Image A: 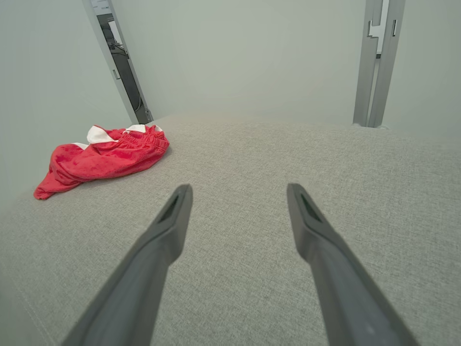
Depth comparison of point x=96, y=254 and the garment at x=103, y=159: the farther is the garment at x=103, y=159.
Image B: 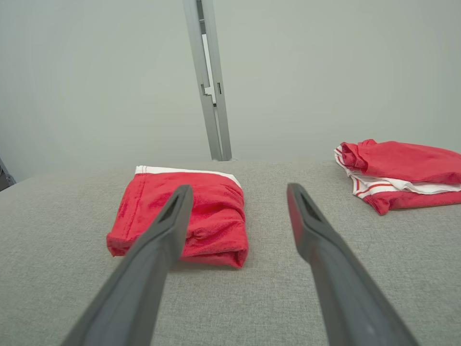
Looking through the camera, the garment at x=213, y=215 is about 28.5 centimeters away.
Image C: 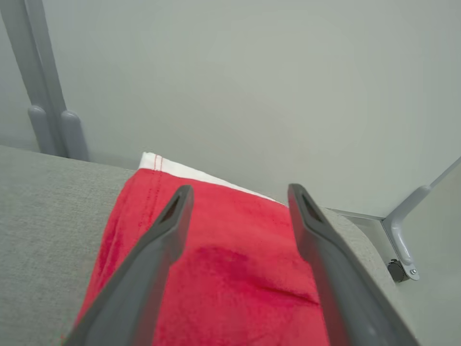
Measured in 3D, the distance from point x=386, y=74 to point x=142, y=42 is 48.2 centimeters.
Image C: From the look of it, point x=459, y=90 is 49.6 centimeters from the camera.
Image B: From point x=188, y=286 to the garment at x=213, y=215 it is 8.1 centimeters.
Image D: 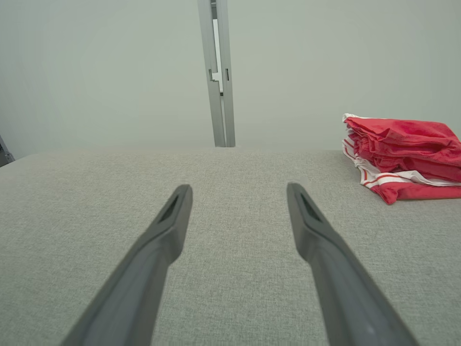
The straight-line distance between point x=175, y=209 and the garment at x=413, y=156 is 34.9 centimeters.
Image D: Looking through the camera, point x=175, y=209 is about 9.3 centimeters away.
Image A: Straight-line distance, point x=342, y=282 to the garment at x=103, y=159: 40.2 centimeters.
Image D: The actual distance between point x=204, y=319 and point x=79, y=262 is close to 16.1 centimeters.
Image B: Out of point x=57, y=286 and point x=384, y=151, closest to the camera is point x=57, y=286.
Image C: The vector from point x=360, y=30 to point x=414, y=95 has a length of 20.4 centimeters.
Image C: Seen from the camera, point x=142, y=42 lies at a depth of 42.7 centimeters.
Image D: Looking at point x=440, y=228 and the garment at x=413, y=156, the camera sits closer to point x=440, y=228.
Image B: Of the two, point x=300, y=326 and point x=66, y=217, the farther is point x=66, y=217.
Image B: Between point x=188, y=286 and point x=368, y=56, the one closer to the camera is point x=188, y=286.
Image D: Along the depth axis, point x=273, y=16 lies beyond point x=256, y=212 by 34.2 centimeters.
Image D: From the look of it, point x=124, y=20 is 72.3 centimeters from the camera.
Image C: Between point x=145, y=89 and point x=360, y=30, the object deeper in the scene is point x=145, y=89.
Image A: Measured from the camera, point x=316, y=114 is 76.0 centimeters away.
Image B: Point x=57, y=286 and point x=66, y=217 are 15.1 centimeters apart.
